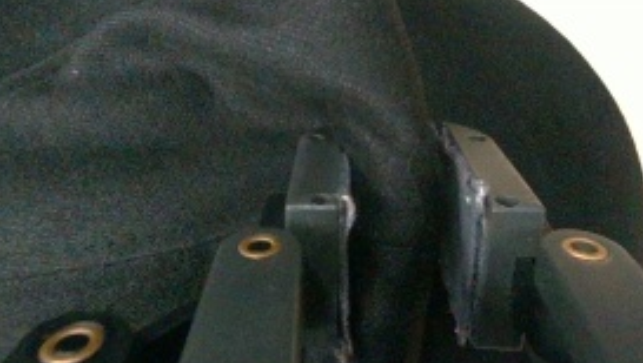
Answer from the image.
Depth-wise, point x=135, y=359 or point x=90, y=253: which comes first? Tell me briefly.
It's point x=135, y=359.

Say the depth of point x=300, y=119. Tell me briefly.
134 mm.

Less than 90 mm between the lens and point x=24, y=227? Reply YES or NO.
NO

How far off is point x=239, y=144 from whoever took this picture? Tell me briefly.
Estimated at 149 mm.

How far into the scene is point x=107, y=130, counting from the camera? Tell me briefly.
About 158 mm from the camera.

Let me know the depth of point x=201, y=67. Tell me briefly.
I'd say 151 mm.

